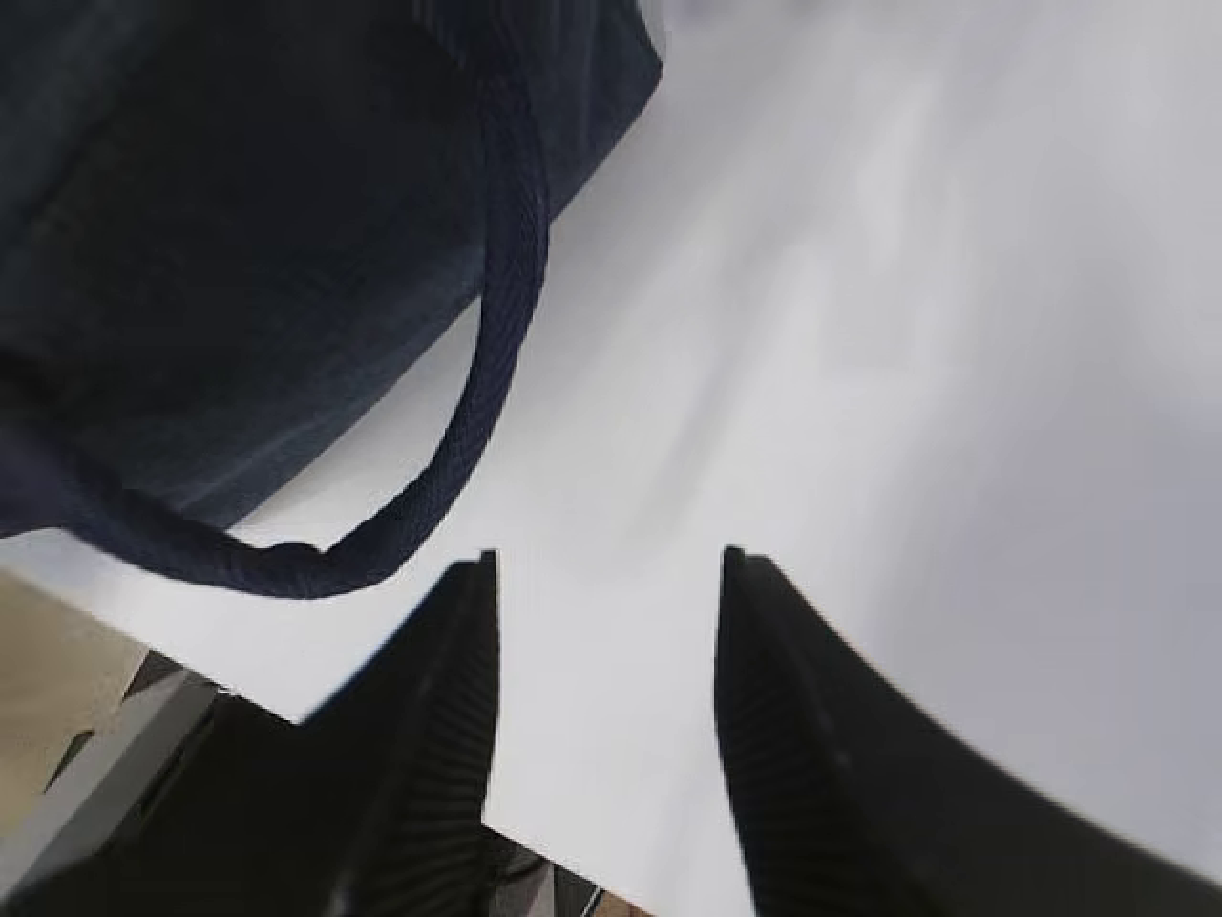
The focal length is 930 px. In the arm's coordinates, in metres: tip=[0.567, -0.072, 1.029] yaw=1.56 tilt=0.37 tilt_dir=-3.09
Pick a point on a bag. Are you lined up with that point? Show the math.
Bag: pixel (243, 253)
Spot straight below the gripper: (608, 456)
Gap right in the image ≈ -0.081 m
Gap up in the image ≈ 0.058 m
Image right, in the arm's axes = (cos(yaw), sin(yaw)) = (cos(1.56), sin(1.56)) = (0.011, 1.000)
Image up, in the arm's axes = (-sin(yaw), cos(yaw)) = (-1.000, 0.011)
Move = gap right · image right + gap up · image up = -0.081 · (0.011, 1.000) + 0.058 · (-1.000, 0.011) = (-0.059, -0.080) m
Goal = tip + move = (0.567, -0.072) + (-0.059, -0.080) = (0.508, -0.152) m
Distance to move = √((-0.059)² + (-0.080)²) = 0.099 m
Lined up (within 0.02 m)? 0.099 ≥ 0.02, so no
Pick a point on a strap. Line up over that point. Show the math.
Strap: pixel (52, 488)
Spot straight below the gripper: (608, 456)
Gap right in the image ≈ -0.101 m
Gap up in the image ≈ 0.011 m, ignoring height (the point only appears below the landing spot because of the viewpoint)
Image right, in the arm's axes = (cos(yaw), sin(yaw)) = (cos(1.56), sin(1.56)) = (0.011, 1.000)
Image up, in the arm's axes = (-sin(yaw), cos(yaw)) = (-1.000, 0.011)
Move = gap right · image right + gap up · image up = -0.101 · (0.011, 1.000) + 0.011 · (-1.000, 0.011) = (-0.012, -0.101) m
Goal = tip + move = (0.567, -0.072) + (-0.012, -0.101) = (0.555, -0.173) m
Distance to move = √((-0.012)² + (-0.101)²) = 0.102 m
Already lined up (within 0.02 m)? 0.102 ≥ 0.02, so no
